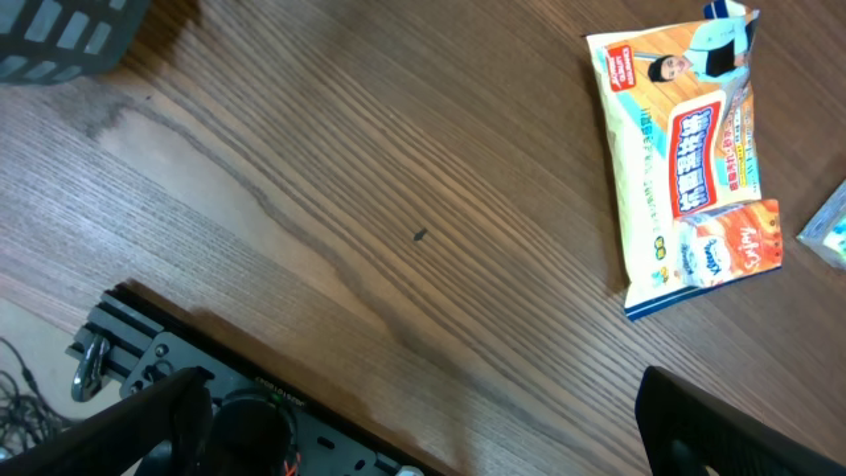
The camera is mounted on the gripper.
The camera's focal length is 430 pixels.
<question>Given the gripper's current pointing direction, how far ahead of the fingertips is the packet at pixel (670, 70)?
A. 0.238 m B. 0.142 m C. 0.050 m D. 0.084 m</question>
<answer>A</answer>
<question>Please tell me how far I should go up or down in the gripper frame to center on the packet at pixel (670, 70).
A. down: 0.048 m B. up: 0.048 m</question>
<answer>B</answer>
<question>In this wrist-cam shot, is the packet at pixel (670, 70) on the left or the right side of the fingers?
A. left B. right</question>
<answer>B</answer>
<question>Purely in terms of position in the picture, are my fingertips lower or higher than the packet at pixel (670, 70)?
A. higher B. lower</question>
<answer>B</answer>
